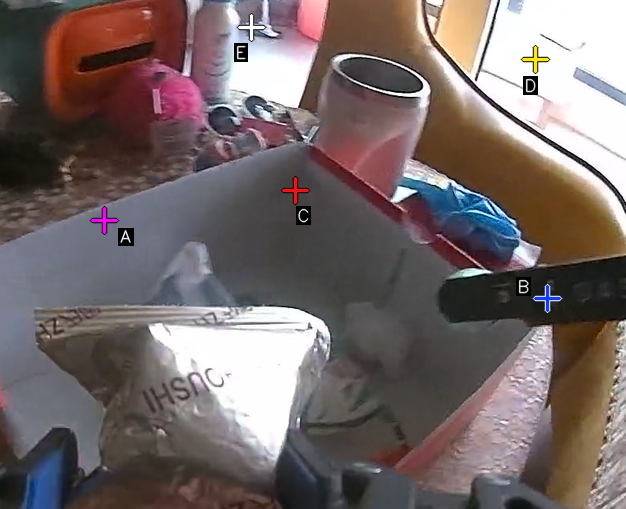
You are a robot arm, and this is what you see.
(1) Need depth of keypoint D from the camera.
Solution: 223.2 centimeters
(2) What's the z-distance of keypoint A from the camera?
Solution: 32.3 centimeters
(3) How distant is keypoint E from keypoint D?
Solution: 120.0 centimeters
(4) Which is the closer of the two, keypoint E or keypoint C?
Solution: keypoint C
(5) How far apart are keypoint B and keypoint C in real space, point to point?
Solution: 27.3 centimeters
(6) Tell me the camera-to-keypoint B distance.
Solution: 18.6 centimeters
